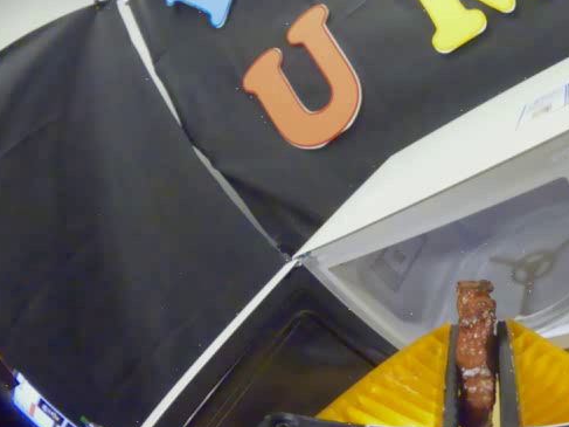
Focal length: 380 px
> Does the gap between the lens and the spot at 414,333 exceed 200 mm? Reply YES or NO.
YES
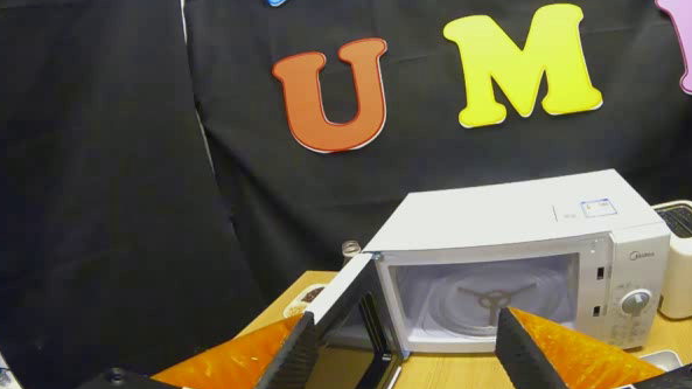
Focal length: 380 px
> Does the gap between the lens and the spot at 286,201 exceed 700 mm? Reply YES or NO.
YES
